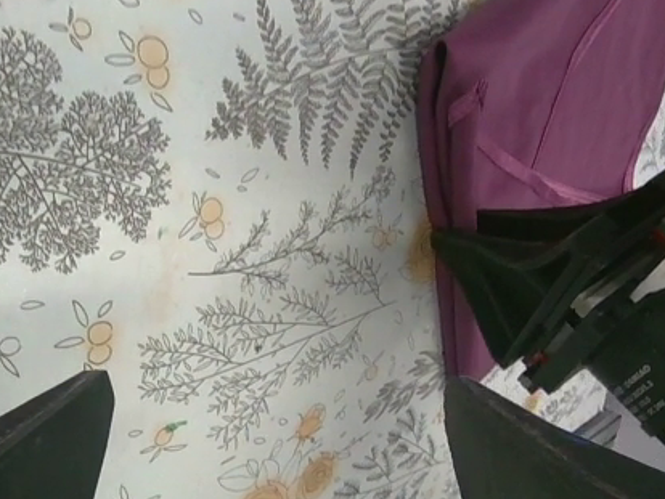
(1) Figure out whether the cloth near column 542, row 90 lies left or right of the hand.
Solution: Hmm, right.
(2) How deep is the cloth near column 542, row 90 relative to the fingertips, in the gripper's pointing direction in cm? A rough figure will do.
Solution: The cloth near column 542, row 90: 25 centimetres.
